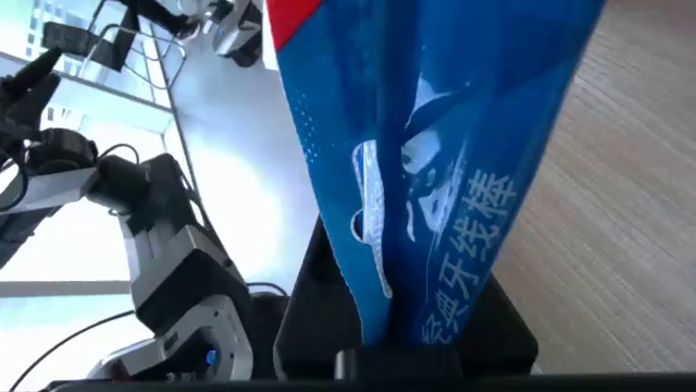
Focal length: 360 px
Distance of pixel (196, 77) from the lens in m?
=> 2.75
Estimate how far from the lens pixel (290, 61) is. Answer in m.
=> 0.06
Determine whether pixel (158, 147) is positioned at a distance of less than 5 m from the camera.
=> yes
Depth to pixel (179, 280), please. Answer in m.
=> 0.48
What's the depth to pixel (299, 198) in m?
=> 1.71
